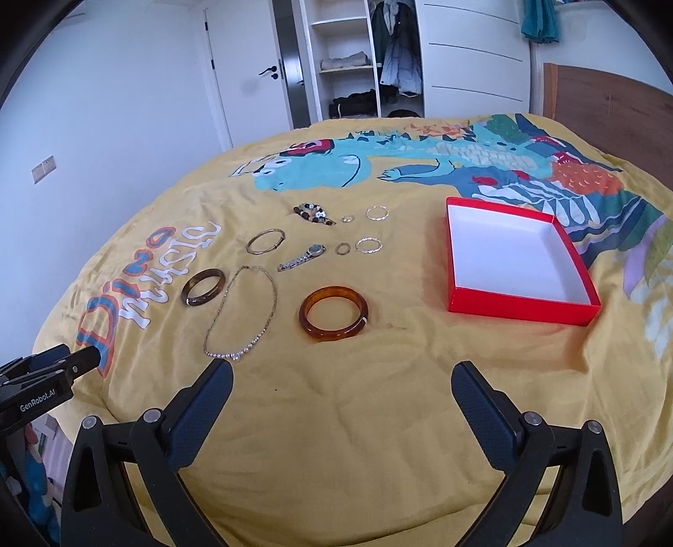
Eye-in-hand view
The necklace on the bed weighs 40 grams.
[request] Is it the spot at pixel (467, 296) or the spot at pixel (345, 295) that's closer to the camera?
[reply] the spot at pixel (467, 296)
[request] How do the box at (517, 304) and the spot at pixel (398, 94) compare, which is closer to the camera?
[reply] the box at (517, 304)
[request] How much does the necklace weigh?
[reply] The necklace weighs 40 grams.
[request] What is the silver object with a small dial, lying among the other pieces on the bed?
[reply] It looks like a small wristwatch with a silver band.
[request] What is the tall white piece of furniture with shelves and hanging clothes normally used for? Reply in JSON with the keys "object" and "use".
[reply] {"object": "wardrobe", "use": "storing clothes"}
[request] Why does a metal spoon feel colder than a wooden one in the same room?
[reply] Metal conducts heat away from your hand faster than wood does, so it feels colder even at the same temperature.
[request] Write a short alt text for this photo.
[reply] Assorted jewellery and an open container are laid out on a yellow patterned bedspread, with dark gripper jaws in the foreground.
